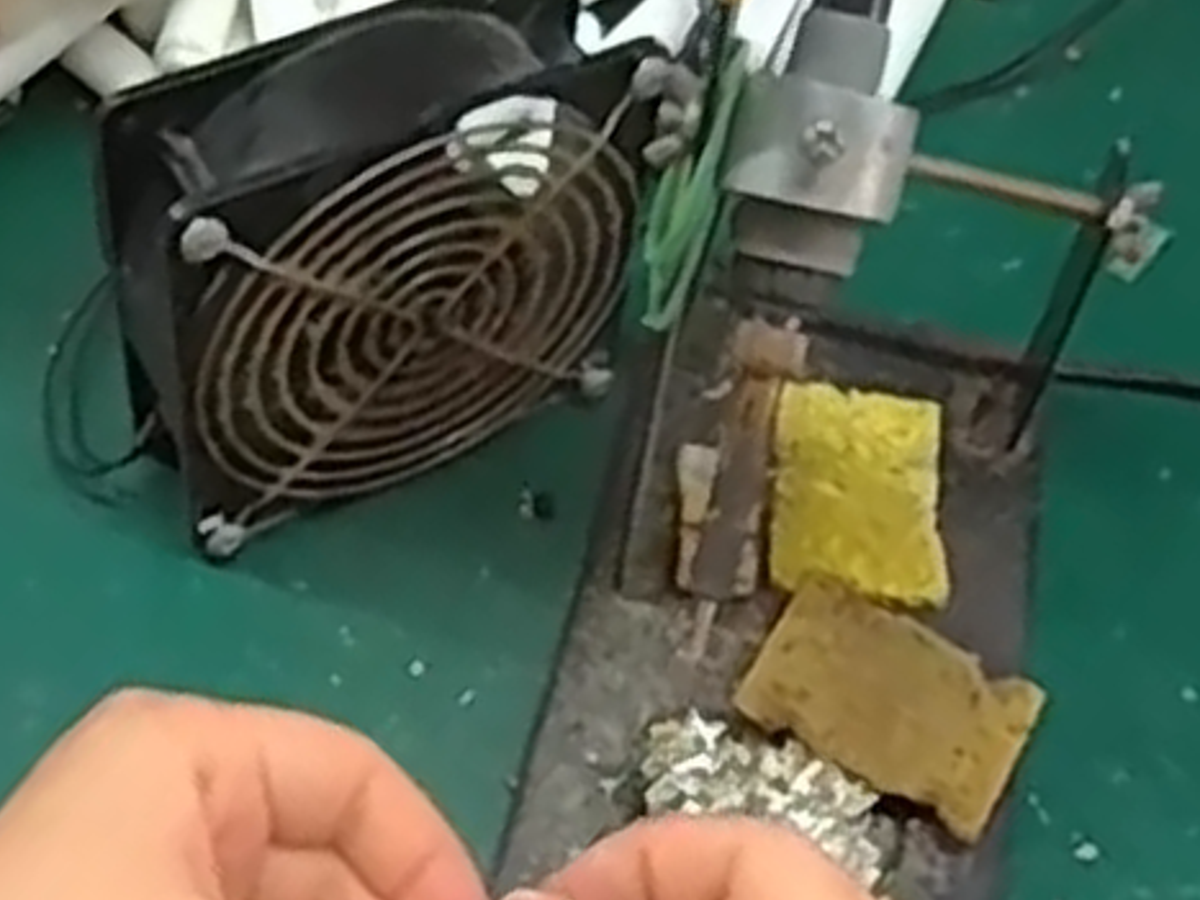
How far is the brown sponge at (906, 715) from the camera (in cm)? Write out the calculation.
Endpoints: (766, 634), (1013, 773)
Actual span: about 6.2 cm
Span in pixels = sqrt((1013 - 766)^2 + (773 - 634)^2) = 283 px
Focal length: about 1770 px
Distance from the camera = focal length * actual span / span in pixels = 1770 * 6.2 / 283 = 38.8 cm
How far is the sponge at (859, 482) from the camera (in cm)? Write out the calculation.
Endpoints: (857, 388), (857, 595)
Actual span: about 5.0 cm
Span in pixels = 595 - 388 = 207 px
Distance from the camera = focal length * actual span / span in pixels = 1770 * 5.0 / 207 = 42.8 cm
